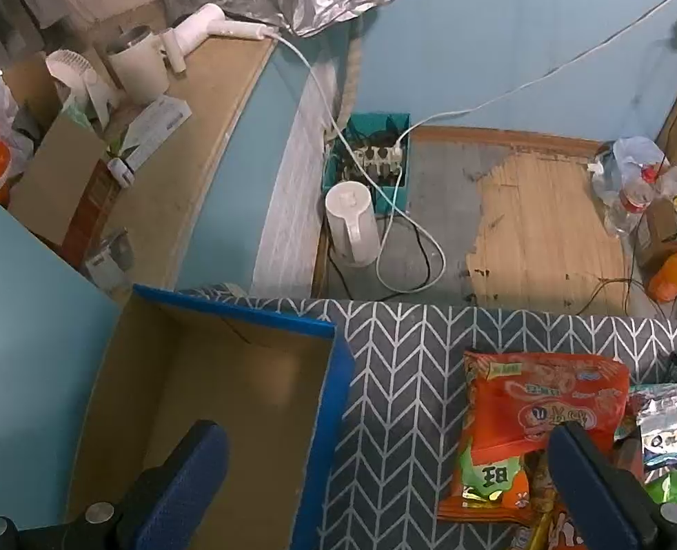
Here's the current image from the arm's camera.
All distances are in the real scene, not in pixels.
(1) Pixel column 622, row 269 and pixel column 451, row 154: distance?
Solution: ~719 mm
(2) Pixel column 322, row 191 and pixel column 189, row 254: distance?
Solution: ~803 mm
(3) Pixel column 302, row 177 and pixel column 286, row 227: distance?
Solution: ~190 mm
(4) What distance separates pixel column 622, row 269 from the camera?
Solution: ~1145 mm
